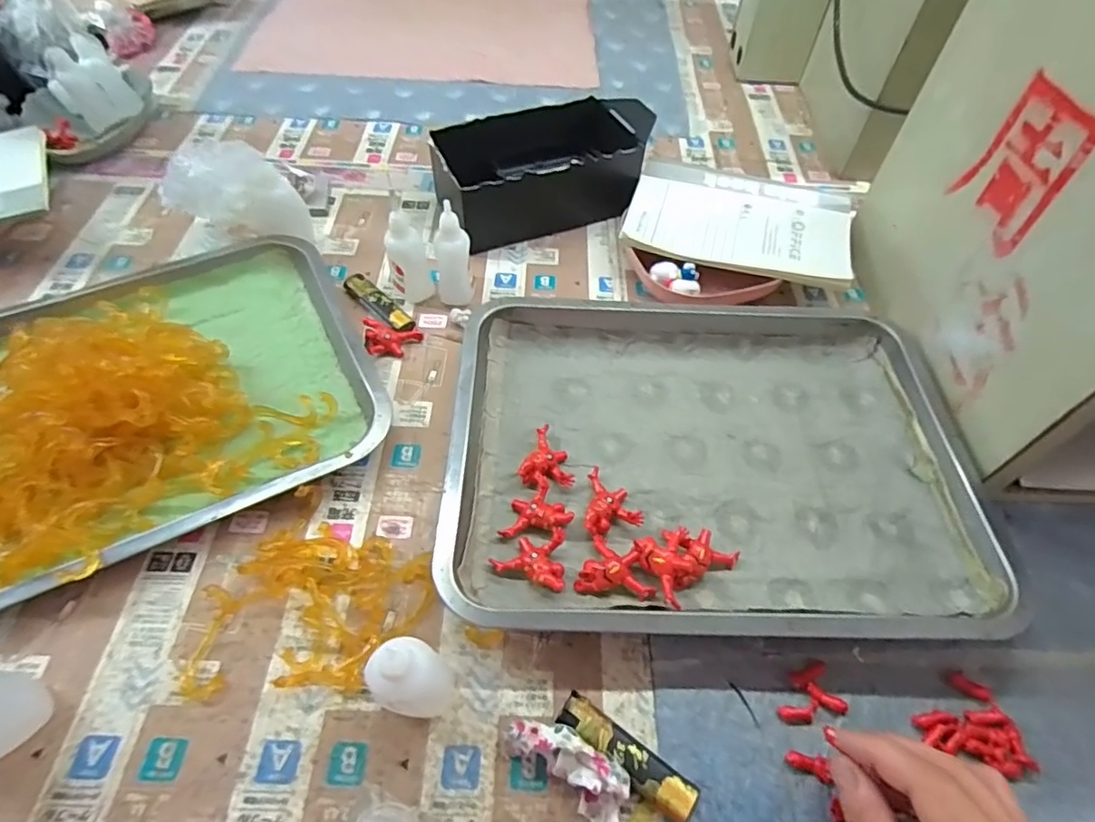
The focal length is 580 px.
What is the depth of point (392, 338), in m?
0.46
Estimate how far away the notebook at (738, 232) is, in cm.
52.8
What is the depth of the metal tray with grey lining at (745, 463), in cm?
39.8
